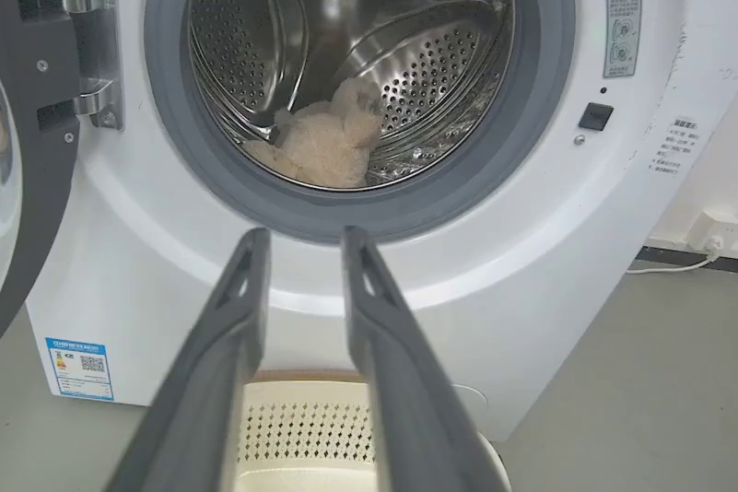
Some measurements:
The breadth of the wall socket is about 107 millimetres.
